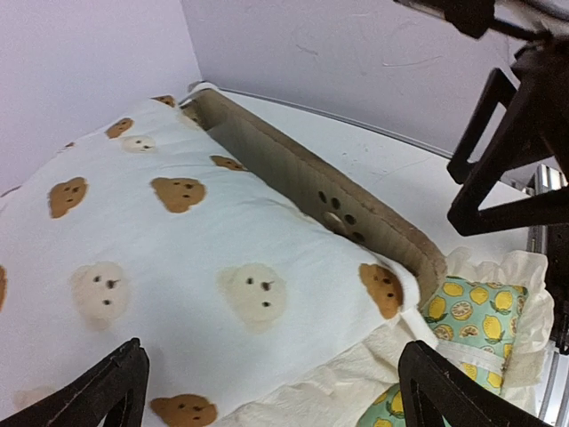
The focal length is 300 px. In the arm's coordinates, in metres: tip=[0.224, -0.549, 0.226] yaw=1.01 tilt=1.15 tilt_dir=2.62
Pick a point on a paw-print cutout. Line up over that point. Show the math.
Paw-print cutout: at (340, 222)
Going straight down, the gripper lands at: (285, 387)
Error right in the image ~ 0.047 m
Error up in the image ~ 0.136 m
Image right, in the arm's axes = (cos(yaw), sin(yaw)) = (cos(1.01), sin(1.01)) = (0.532, 0.847)
Image up, in the arm's axes = (-sin(yaw), cos(yaw)) = (-0.847, 0.532)
Move = error right * image right + error up * image up = 0.047 * (0.532, 0.847) + 0.136 * (-0.847, 0.532) = (-0.090, 0.112) m
Goal = tip + move = (0.224, -0.549) + (-0.090, 0.112) = (0.134, -0.437) m
Distance to move = sqrt((-0.090)**2 + 0.112**2) = 0.144 m
Lined up to begin with (within 0.02 m)? 0.144 >= 0.02, so no
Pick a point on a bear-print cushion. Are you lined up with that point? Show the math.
Bear-print cushion: at (143, 235)
Going straight down, the gripper lands at: (285, 387)
Error right in the image ~ -0.082 m
Error up in the image ~ 0.078 m
Image right, in the arm's axes = (cos(yaw), sin(yaw)) = (cos(1.01), sin(1.01)) = (0.532, 0.847)
Image up, in the arm's axes = (-sin(yaw), cos(yaw)) = (-0.847, 0.532)
Move = error right * image right + error up * image up = -0.082 * (0.532, 0.847) + 0.078 * (-0.847, 0.532) = (-0.110, -0.028) m
Goal = tip + move = (0.224, -0.549) + (-0.110, -0.028) = (0.114, -0.577) m
Distance to move = sqrt((-0.110)**2 + (-0.028)**2) = 0.114 m
Lined up (within 0.02 m)? 0.114 >= 0.02, so no
